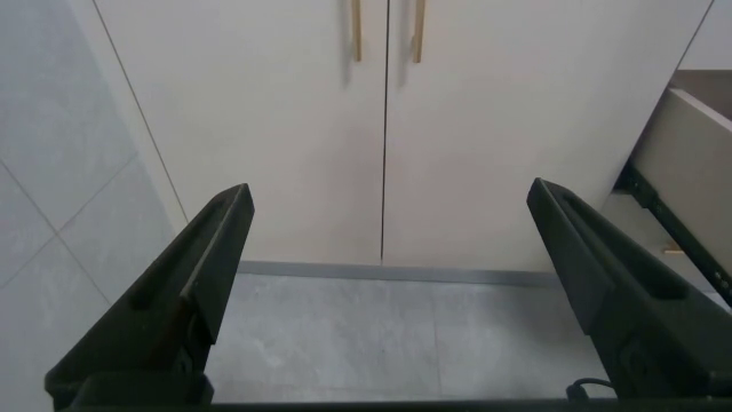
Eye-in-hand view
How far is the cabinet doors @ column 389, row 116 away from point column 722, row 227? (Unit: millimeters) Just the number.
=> 486
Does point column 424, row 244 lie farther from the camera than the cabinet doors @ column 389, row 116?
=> Yes.
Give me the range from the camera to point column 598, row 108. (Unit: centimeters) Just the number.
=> 59.2
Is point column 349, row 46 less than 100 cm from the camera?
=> Yes.
